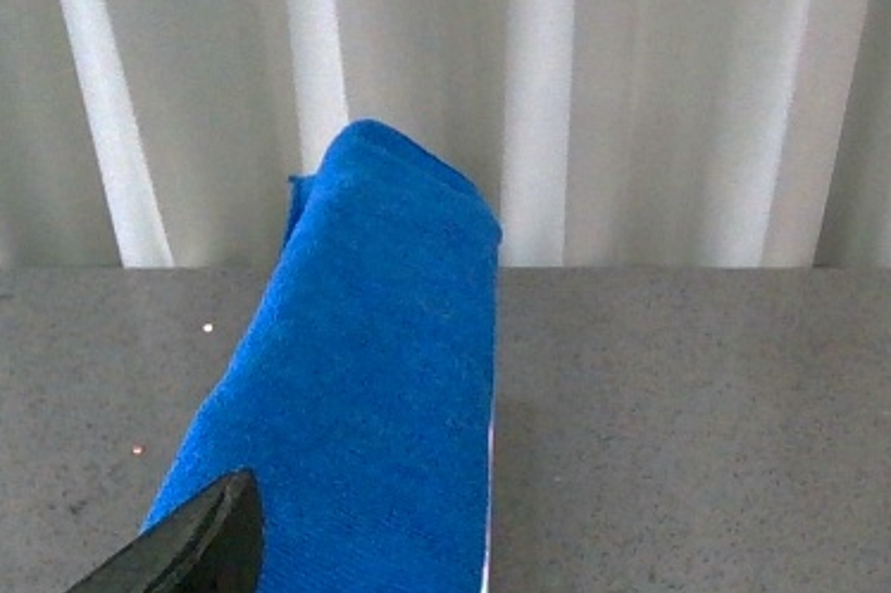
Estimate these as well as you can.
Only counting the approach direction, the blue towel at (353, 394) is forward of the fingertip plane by 15.7 centimetres.
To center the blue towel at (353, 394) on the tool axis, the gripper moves 6.8 centimetres to the left and 9.5 centimetres down.
